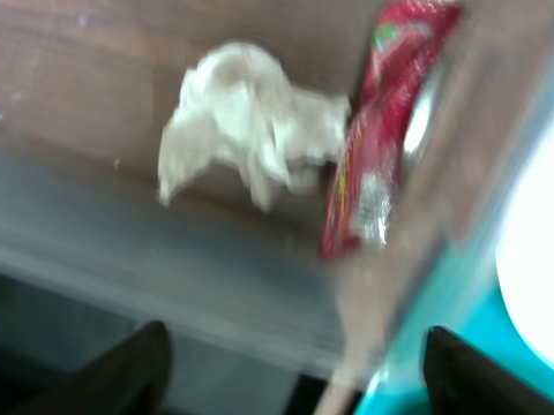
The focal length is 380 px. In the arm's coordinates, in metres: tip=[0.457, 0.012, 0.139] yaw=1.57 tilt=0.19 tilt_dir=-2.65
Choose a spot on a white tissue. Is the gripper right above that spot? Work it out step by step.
White tissue: at (253, 125)
Going straight down, the gripper lands at: (318, 202)
Offset right in the picture ≈ -0.029 m
Offset up in the picture ≈ 0.047 m
Picture right, in the arm's axes = (cos(yaw), sin(yaw)) = (cos(1.57), sin(1.57)) = (0.001, 1.000)
Picture up, in the arm's axes = (-sin(yaw), cos(yaw)) = (-1.000, 0.001)
Move = offset right · picture right + offset up · picture up = -0.029 · (0.001, 1.000) + 0.047 · (-1.000, 0.001) = (-0.047, -0.029) m
Goal = tip + move = (0.457, 0.012) + (-0.047, -0.029) = (0.410, -0.017) m
Distance to move = √((-0.047)² + (-0.029)²) = 0.055 m
Lined up (within 0.02 m)? 0.055 ≥ 0.02, so no
